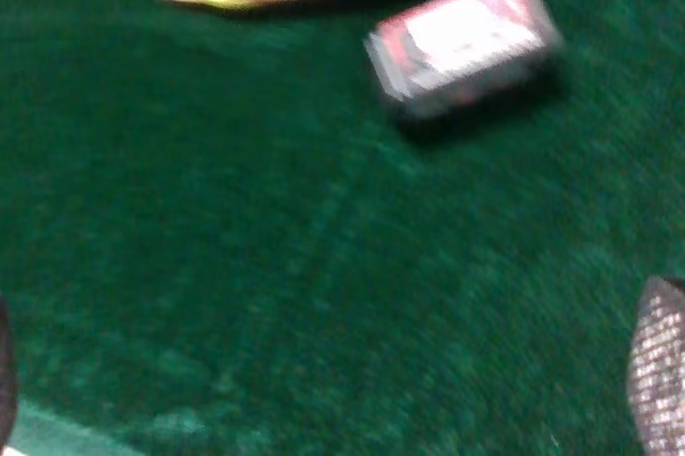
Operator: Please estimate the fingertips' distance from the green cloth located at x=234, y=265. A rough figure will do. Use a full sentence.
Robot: Measured at the fingertips, my distance to the green cloth located at x=234, y=265 is 28 cm.
